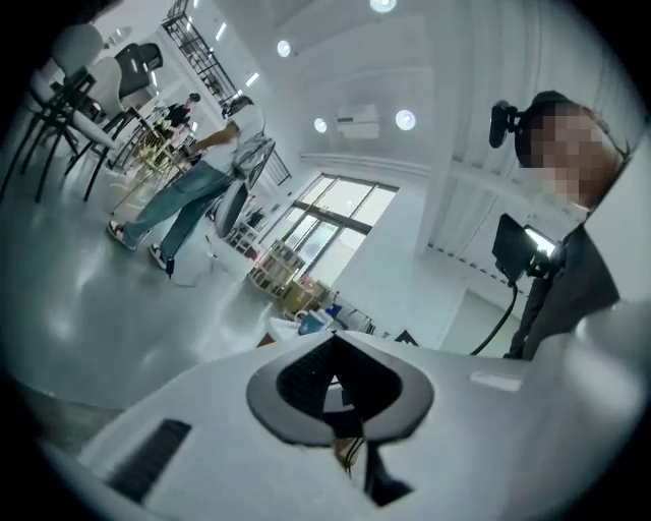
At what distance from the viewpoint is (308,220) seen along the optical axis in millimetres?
5069

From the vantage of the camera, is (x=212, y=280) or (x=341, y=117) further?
(x=341, y=117)

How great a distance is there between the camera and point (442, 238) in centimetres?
247.2

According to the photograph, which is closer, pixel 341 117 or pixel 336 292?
pixel 336 292

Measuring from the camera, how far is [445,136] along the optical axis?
102.2cm

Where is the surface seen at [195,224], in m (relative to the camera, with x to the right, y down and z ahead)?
(-1.052, -0.246, 0.944)

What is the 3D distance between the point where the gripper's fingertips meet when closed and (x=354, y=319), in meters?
2.931

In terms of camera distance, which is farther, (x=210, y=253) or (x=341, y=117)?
(x=341, y=117)

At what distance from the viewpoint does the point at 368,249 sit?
11.455 feet

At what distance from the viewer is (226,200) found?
86.9 centimetres

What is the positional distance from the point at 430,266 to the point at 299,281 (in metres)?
2.897

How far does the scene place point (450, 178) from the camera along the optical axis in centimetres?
144.9

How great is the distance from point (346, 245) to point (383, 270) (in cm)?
133.1

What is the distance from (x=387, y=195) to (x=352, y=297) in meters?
3.315

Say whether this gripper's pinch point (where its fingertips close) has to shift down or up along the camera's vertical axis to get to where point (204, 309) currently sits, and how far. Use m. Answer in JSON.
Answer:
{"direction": "down", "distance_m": 0.350}

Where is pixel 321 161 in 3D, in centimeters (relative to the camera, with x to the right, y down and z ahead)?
(-41.3, -398.5, 582.3)

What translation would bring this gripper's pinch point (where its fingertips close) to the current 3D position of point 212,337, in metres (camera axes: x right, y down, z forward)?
(-0.754, 0.455, 0.635)

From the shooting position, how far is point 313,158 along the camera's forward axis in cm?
591.6

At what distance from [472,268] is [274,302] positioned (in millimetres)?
3816

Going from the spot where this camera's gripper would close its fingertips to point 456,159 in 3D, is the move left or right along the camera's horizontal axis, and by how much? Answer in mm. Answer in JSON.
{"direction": "right", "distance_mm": 1425}

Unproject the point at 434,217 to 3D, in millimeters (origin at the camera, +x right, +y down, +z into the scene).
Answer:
(1496, -564, 1947)

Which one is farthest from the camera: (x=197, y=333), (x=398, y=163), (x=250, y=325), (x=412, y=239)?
(x=398, y=163)

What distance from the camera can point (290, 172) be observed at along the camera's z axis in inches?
244.42

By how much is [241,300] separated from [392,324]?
8.258 ft

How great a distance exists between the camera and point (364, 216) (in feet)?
14.302

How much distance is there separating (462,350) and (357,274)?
2588 mm

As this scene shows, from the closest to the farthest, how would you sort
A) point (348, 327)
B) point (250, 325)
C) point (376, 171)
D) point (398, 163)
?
point (250, 325), point (348, 327), point (398, 163), point (376, 171)
